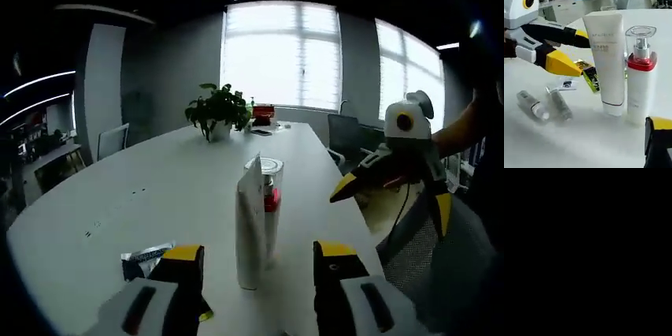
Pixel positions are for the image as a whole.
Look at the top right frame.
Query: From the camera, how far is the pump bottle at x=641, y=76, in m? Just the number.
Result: 0.188
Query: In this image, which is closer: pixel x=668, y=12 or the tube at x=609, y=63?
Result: tube at x=609, y=63
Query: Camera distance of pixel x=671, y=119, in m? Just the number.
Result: 0.242
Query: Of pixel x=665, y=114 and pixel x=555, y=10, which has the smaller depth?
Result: pixel x=665, y=114
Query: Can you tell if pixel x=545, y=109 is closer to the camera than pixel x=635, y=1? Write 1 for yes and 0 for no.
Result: 1
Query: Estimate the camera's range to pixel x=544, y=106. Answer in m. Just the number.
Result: 0.308
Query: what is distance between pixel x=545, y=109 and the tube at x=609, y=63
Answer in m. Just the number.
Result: 0.174
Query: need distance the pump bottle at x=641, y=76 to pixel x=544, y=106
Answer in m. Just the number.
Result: 0.214
